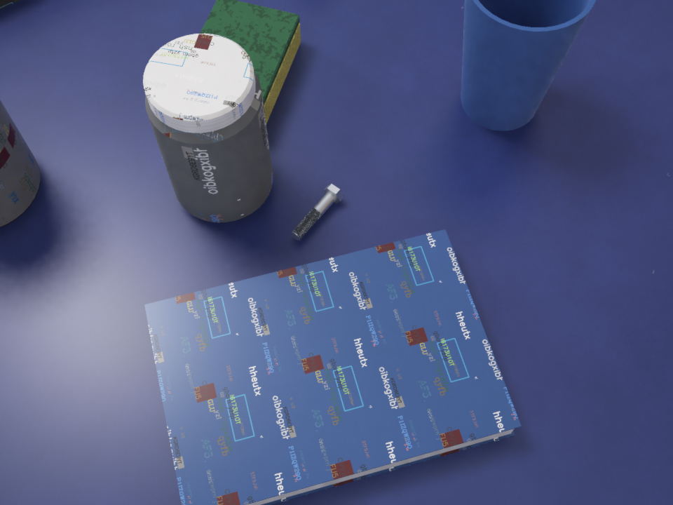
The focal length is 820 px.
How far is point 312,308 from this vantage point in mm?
499

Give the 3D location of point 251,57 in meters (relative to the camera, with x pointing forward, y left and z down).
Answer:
(0.578, 0.060, -0.137)

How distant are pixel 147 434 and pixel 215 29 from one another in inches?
11.38

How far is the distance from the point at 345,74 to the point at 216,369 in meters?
0.248

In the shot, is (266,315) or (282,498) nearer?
(282,498)

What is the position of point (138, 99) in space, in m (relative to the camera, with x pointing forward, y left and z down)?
(0.597, 0.144, -0.111)

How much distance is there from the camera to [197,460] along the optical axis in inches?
18.02

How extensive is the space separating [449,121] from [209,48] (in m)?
0.195

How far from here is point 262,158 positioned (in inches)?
20.17

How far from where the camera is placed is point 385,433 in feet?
1.522

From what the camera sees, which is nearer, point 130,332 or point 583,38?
point 130,332

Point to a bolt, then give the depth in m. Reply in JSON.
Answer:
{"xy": [318, 210], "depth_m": 0.543}

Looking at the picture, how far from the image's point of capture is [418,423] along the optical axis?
0.466m

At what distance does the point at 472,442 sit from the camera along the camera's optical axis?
476 millimetres

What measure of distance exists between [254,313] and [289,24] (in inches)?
8.79

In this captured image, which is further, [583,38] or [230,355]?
[583,38]

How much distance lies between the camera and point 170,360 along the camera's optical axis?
485 mm

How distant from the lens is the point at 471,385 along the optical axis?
47.6 centimetres
